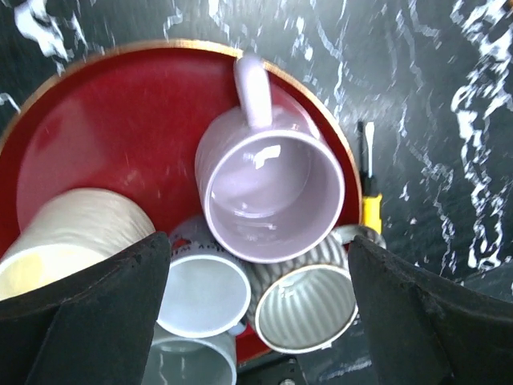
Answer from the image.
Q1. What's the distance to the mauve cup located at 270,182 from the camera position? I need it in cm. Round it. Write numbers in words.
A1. thirty centimetres

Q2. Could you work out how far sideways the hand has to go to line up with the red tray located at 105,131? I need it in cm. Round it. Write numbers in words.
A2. left: twelve centimetres

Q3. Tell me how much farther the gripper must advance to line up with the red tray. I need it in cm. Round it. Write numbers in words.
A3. thirteen centimetres

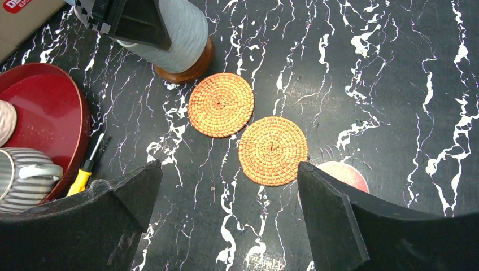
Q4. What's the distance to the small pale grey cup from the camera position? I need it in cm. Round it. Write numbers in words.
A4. thirty-four centimetres

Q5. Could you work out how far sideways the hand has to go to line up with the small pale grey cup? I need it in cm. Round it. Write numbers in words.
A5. left: twenty-nine centimetres

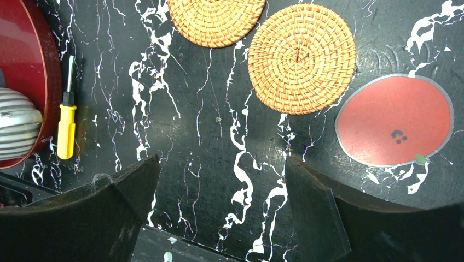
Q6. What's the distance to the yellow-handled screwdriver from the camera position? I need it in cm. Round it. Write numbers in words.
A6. thirty-three centimetres

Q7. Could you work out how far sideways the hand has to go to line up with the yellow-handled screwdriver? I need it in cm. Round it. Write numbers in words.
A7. left: twenty-two centimetres

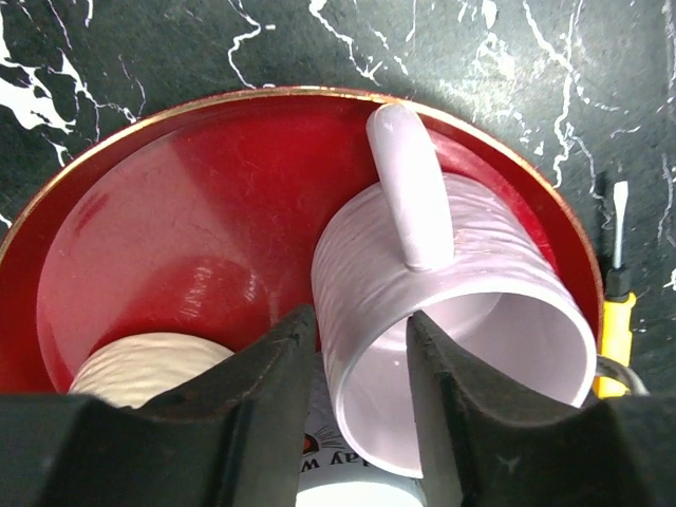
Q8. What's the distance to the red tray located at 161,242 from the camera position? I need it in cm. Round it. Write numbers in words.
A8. twenty-one centimetres

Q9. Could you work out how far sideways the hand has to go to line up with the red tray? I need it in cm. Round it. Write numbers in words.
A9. left: nine centimetres

